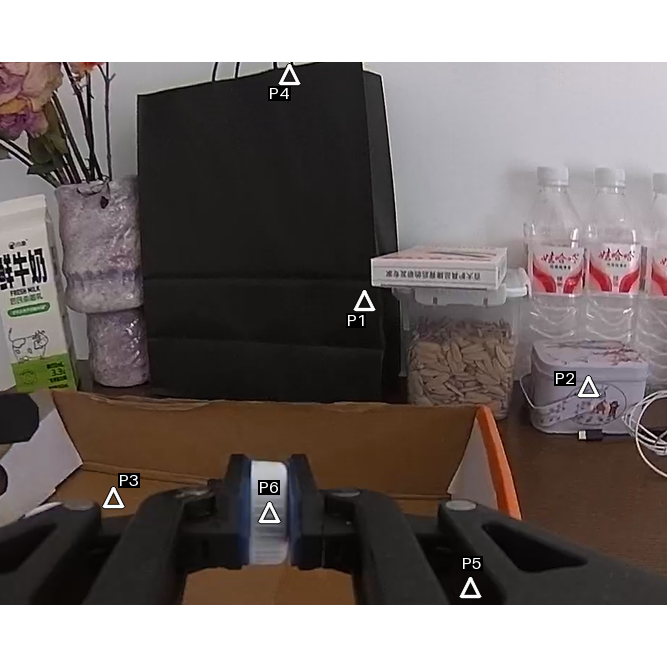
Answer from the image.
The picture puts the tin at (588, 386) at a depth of 41.9 cm.
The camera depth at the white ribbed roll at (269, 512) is 10.5 cm.
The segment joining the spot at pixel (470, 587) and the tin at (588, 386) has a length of 40.0 cm.
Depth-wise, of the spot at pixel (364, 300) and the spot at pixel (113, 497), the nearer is the spot at pixel (113, 497).
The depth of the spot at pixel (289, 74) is 44.9 cm.
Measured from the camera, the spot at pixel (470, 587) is 7.2 cm away.
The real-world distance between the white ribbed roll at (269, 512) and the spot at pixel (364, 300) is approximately 37.8 cm.
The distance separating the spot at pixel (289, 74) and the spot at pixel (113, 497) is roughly 39.2 cm.
